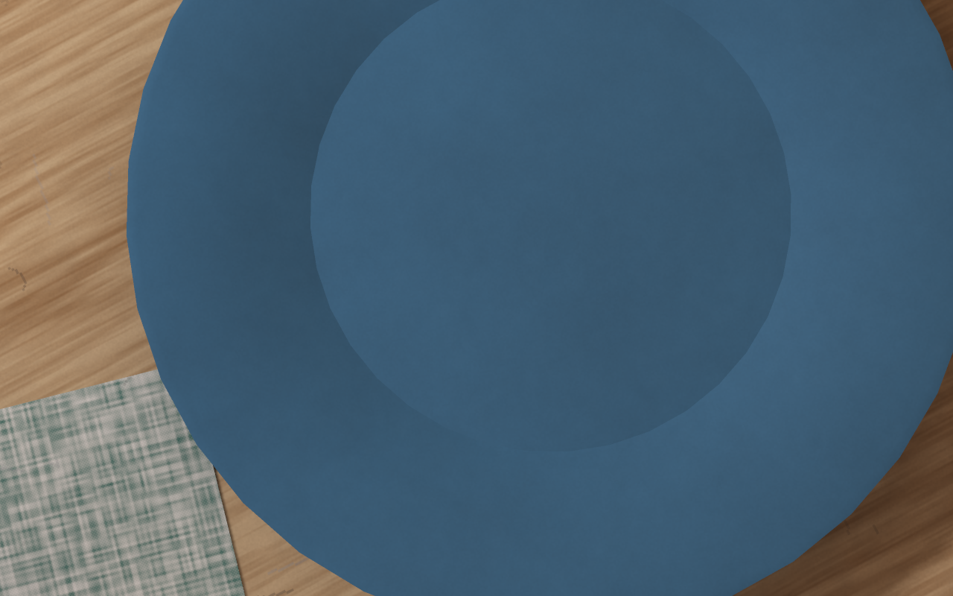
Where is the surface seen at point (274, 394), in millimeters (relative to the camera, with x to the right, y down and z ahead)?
(-57, 27, 725)

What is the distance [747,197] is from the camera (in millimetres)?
737

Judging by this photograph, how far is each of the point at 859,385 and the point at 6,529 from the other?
245mm

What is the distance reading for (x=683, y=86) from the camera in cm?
73.9

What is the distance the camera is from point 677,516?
0.723 meters

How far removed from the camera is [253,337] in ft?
2.384

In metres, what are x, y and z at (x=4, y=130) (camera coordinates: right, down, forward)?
(-0.136, -0.048, 0.743)

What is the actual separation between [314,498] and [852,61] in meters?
0.195

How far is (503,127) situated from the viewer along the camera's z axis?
0.738 meters

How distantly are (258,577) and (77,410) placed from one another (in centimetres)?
7.0

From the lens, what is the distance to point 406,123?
738 mm

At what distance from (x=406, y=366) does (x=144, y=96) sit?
0.106 metres

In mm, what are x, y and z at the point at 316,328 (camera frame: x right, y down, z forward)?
(-45, 9, 732)

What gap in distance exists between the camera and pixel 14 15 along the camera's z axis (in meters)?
0.745

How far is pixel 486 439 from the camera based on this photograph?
2.401 ft

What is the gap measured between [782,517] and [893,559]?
1.53 inches

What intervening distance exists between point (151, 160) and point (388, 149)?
0.221 ft

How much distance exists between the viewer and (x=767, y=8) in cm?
73.5
